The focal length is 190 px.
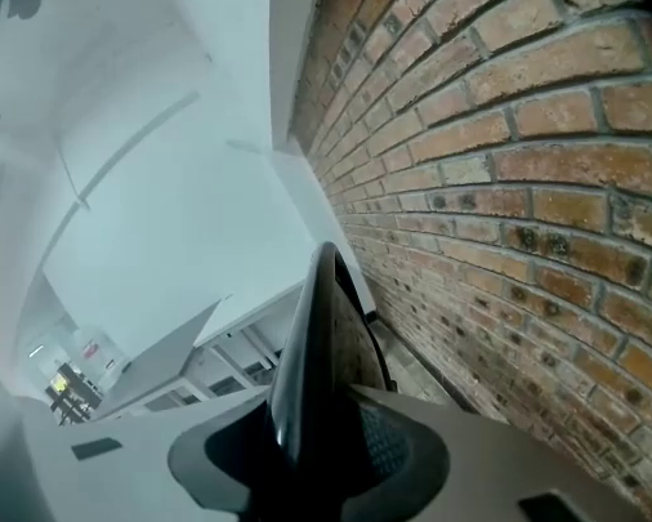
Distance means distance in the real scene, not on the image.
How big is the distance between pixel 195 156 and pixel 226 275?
800 mm

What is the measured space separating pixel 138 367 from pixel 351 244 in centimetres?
168.0

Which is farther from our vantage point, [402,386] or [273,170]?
[273,170]

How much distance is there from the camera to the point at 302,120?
2.671ft

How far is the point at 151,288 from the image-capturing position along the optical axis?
1.09m

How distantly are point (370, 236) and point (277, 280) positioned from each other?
20.00 inches

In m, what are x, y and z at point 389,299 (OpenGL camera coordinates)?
(0.348, -0.204, -1.019)

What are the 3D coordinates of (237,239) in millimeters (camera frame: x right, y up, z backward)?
(-558, 150, -1171)

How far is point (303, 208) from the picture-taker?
1.17 meters

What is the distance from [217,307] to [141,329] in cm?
80.5

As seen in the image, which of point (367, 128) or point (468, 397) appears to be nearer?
point (367, 128)

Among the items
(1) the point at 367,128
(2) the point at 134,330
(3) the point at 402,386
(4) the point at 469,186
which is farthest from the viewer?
(2) the point at 134,330

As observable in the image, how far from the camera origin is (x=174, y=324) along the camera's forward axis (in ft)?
3.85

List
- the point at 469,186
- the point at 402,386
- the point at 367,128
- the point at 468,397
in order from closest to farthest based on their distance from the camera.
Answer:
the point at 469,186 < the point at 367,128 < the point at 468,397 < the point at 402,386

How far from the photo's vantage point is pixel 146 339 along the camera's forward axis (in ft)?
3.69

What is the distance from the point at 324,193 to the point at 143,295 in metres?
1.48

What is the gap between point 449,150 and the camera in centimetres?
30.2

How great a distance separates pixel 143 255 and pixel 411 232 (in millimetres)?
1592

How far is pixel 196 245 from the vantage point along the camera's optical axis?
112.4cm

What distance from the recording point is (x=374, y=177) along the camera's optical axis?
0.59m

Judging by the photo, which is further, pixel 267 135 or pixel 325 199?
pixel 325 199

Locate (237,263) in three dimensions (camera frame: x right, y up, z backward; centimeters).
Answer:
(-57.6, -0.7, -119.8)

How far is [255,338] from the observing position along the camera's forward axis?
4.437 ft
